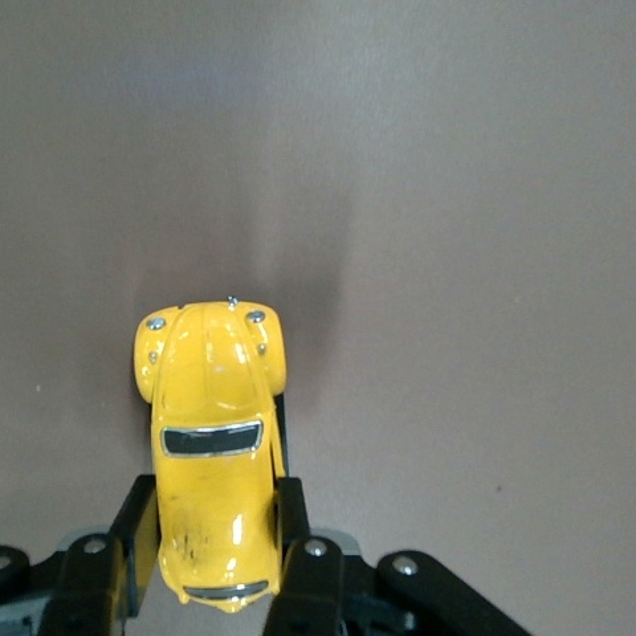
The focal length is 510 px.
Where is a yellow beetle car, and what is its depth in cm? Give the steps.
Position in the image: (208, 358)
Edge pixels: (201, 302), (241, 608)
Size in pixels = √((241 − 201)² + (608 − 302)²) = 309 px
Physical size ≈ 9.3 cm
Depth = focal length × physical size / size in pixels = 510 × 9.3 / 309 = 15.3 cm
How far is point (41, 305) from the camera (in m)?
0.173
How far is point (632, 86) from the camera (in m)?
0.172
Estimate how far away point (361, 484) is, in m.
0.186
